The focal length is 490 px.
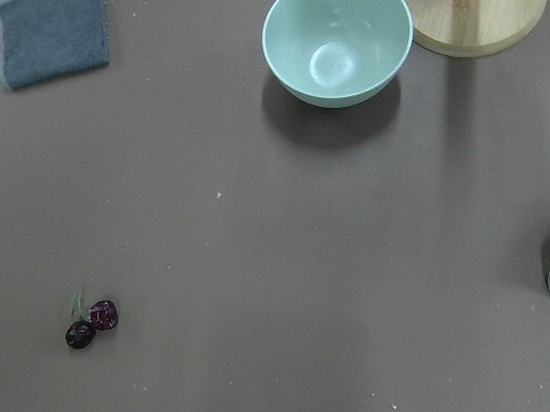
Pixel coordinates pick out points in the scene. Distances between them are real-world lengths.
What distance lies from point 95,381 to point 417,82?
16.45 inches

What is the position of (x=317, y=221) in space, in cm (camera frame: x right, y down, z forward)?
(4.0, 1.4, 45.9)

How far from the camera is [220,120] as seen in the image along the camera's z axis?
0.502 meters

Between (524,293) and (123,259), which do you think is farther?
(123,259)

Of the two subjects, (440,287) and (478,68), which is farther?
(478,68)

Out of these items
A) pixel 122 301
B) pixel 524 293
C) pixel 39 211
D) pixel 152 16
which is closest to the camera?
pixel 524 293

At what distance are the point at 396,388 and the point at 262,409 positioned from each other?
11.5 centimetres

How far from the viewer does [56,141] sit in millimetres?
521

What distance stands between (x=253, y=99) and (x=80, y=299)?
262 millimetres

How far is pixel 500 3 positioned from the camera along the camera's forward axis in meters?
0.484

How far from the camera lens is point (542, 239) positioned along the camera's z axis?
0.429 m

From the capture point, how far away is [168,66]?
0.529 m

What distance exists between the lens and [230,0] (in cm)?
54.2

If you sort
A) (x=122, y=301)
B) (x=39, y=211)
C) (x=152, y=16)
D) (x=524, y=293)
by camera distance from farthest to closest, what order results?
1. (x=152, y=16)
2. (x=39, y=211)
3. (x=122, y=301)
4. (x=524, y=293)

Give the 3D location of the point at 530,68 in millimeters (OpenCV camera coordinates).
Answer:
(244, -132, 475)

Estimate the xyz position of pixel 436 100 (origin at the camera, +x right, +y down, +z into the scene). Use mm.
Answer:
(155, -101, 478)

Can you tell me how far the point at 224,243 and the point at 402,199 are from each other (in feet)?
0.562

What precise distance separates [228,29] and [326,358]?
354 millimetres

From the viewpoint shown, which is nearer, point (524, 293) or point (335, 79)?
point (524, 293)

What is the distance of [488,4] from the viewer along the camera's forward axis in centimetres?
48.6

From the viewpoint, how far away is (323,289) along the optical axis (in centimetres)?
44.0

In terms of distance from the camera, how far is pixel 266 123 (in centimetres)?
49.5

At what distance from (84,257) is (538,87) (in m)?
0.467
